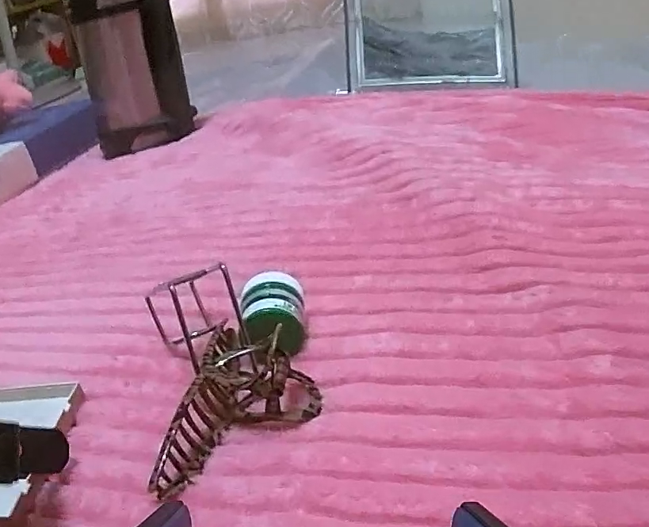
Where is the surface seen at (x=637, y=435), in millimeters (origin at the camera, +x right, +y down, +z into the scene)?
(113, 58, 187)

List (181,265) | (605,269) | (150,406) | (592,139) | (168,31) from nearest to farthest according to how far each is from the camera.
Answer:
(150,406) → (605,269) → (181,265) → (592,139) → (168,31)

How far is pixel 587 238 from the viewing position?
1.038 feet

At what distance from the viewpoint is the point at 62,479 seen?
215mm

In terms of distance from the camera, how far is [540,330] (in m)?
0.251

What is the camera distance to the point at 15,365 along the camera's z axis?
30.0 centimetres

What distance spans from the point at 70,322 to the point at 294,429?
0.586ft

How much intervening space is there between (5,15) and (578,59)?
63.29 inches

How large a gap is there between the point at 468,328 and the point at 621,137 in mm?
317

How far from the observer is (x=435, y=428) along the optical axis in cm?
21.0

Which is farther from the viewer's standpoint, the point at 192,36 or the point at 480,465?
the point at 192,36

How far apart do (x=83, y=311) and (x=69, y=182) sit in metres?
0.318

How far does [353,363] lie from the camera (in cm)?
25.3

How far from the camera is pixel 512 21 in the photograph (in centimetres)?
68.5

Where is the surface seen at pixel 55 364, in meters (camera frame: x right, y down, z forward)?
(-0.146, 0.050, 0.295)

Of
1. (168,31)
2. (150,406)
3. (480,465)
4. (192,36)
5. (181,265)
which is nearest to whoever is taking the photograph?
(480,465)

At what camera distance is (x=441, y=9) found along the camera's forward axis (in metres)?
0.711

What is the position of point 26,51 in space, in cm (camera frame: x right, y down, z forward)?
(-108.1, -82.9, 192.0)

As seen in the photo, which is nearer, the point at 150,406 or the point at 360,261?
the point at 150,406

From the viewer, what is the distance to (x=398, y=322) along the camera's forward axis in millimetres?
274

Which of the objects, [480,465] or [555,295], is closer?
[480,465]

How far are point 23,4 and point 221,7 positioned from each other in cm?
76.8

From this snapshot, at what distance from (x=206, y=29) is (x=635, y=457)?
7.187 ft
